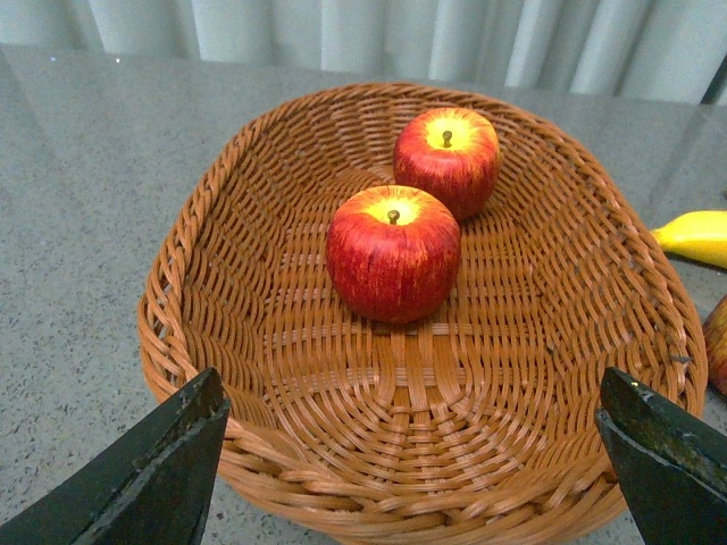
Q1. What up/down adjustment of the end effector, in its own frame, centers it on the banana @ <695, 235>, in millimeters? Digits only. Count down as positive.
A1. 57

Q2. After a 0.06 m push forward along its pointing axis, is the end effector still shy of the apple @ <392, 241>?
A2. yep

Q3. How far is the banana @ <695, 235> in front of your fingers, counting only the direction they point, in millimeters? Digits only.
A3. 201

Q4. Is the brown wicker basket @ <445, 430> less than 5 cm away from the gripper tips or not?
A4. nope

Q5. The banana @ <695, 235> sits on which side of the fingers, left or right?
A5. right

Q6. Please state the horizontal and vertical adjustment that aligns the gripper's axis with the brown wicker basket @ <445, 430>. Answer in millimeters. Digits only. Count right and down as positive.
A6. [29, 93]

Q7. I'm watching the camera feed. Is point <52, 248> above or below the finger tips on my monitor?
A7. above

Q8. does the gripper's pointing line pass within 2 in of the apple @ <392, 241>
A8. yep

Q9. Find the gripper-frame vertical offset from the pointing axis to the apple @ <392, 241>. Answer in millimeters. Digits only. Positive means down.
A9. 22

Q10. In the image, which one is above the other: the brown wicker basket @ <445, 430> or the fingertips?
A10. the fingertips

